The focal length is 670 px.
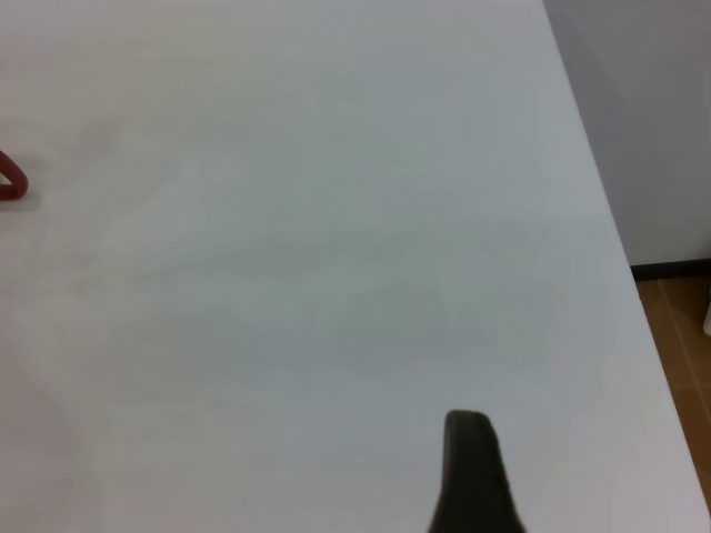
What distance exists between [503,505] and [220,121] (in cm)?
50.6

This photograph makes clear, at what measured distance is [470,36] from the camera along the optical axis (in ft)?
2.036

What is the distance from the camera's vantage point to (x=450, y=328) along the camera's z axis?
0.472 meters

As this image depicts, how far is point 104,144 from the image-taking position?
54.4 cm

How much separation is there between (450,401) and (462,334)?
0.050 metres

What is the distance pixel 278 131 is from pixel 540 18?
27.6 centimetres

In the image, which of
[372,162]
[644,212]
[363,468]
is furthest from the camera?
[644,212]

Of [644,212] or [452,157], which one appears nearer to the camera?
[452,157]

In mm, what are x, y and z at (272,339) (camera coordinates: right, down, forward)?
(-53, 46, 464)

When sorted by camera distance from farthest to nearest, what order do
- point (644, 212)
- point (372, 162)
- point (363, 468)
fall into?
point (644, 212) > point (372, 162) > point (363, 468)

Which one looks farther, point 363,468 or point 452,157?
point 452,157

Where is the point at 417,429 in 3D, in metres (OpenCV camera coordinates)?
(0.044, 0.101, 0.436)

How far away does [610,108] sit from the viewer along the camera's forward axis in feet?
3.024

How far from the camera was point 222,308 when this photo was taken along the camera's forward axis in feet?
1.556

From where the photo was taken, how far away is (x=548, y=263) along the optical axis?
1.645 feet

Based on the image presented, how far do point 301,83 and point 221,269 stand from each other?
0.193 metres

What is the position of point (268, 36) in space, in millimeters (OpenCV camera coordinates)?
(-73, -213, 612)

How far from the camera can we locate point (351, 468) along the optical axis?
422mm

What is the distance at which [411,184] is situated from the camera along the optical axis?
53.4 cm

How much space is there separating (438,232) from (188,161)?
8.07 inches

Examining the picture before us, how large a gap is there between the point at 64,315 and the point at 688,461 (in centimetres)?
42.1

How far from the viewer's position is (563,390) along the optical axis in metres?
0.452

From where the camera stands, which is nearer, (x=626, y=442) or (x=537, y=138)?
(x=626, y=442)
